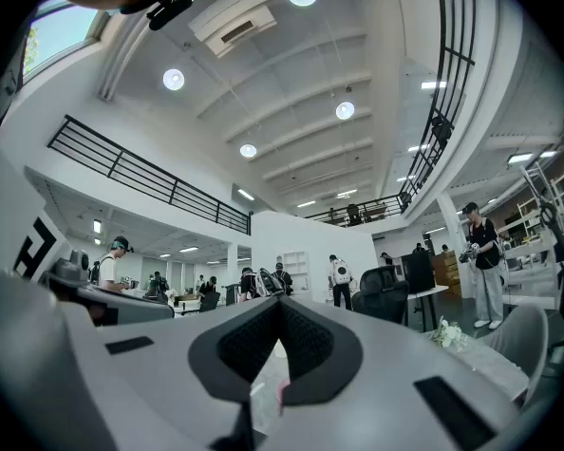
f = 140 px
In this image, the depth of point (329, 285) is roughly 3.55 metres.
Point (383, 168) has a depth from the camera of 5.19 metres.
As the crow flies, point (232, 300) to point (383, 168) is 7.37 metres.
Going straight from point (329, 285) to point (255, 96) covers 5.85 metres.
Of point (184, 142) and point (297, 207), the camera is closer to point (184, 142).
